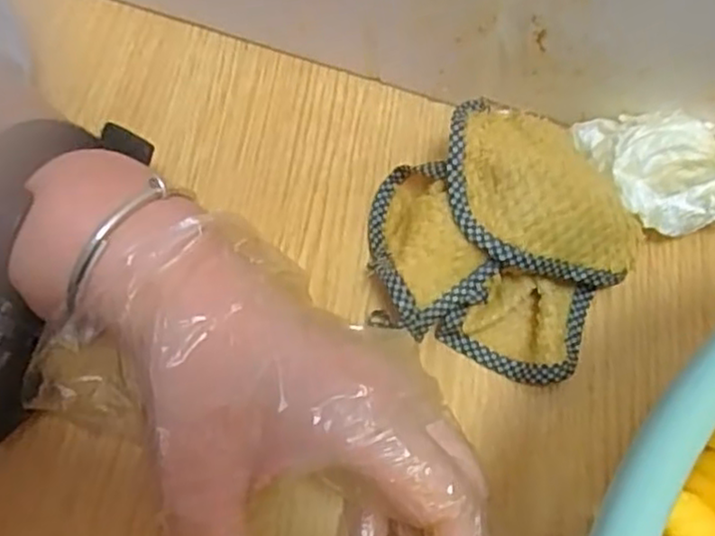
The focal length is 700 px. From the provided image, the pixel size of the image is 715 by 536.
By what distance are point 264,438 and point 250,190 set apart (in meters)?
0.14

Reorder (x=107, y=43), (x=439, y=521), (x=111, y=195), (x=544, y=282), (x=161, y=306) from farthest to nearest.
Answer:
(x=107, y=43), (x=544, y=282), (x=111, y=195), (x=161, y=306), (x=439, y=521)

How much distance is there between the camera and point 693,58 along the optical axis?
26.8 centimetres

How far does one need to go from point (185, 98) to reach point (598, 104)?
18.8 centimetres

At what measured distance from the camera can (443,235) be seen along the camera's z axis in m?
0.27

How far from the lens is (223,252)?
238 mm

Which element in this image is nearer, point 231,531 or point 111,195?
point 231,531

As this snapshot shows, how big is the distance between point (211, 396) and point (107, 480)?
0.297 ft

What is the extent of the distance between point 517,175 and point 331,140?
9.8cm

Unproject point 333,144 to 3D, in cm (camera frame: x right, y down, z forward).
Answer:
(-1.1, -5.6, 32.6)

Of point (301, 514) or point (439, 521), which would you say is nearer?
point (439, 521)

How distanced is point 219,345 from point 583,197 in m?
0.14

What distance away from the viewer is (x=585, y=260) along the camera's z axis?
274 mm

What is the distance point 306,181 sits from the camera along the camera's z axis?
0.32m

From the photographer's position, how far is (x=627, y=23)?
0.875 feet

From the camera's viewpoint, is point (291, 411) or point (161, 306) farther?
point (161, 306)

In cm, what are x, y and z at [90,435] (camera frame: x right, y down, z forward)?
(-10.1, 6.4, 27.5)

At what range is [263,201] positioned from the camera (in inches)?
12.47

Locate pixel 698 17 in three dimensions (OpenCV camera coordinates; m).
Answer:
(0.125, -0.092, 0.254)

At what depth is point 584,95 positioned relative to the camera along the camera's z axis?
0.31 m

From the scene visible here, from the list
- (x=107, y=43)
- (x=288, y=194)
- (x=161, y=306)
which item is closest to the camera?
(x=161, y=306)

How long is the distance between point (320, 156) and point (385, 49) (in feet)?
0.19

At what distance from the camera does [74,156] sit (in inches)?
9.98
